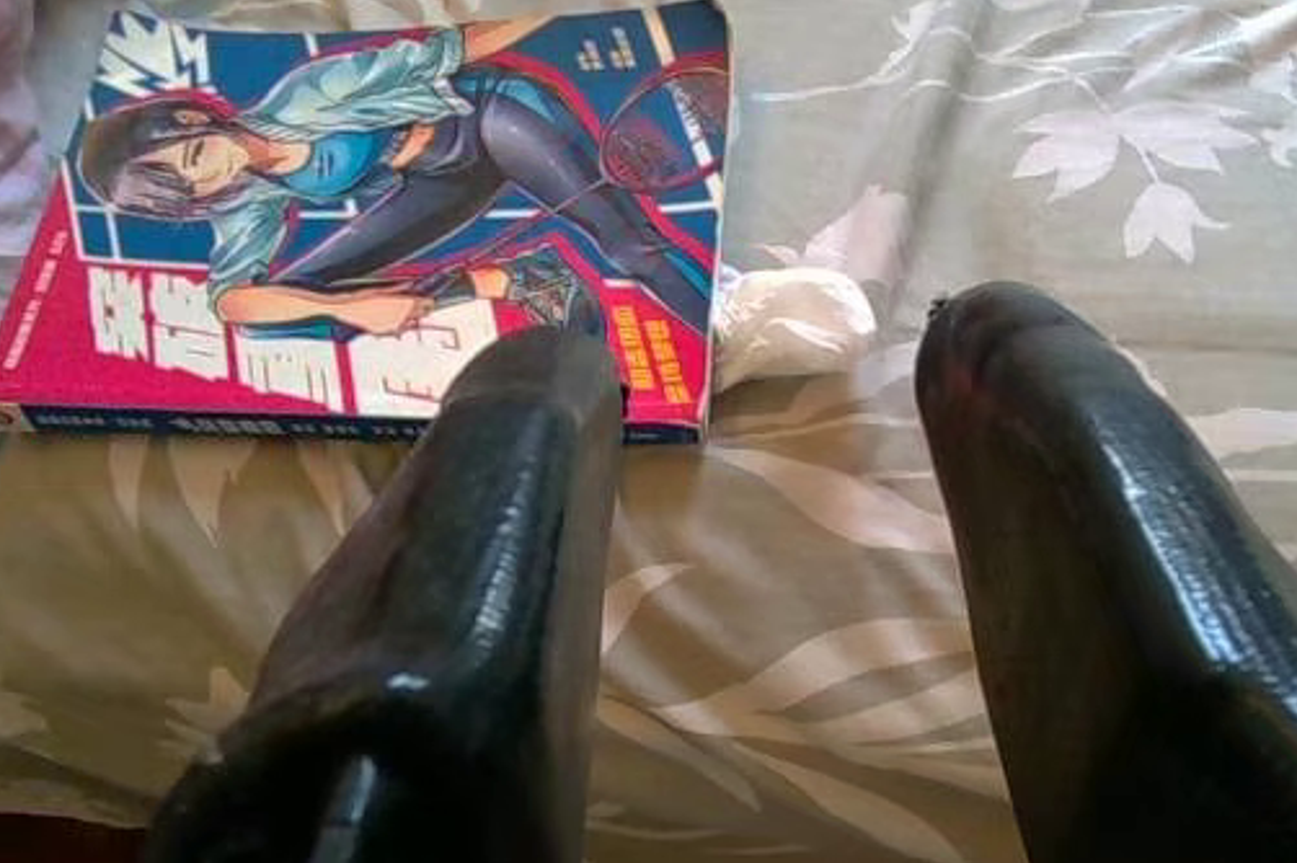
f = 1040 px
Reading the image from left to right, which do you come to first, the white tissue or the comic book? The comic book
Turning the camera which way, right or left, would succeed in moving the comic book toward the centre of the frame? Left
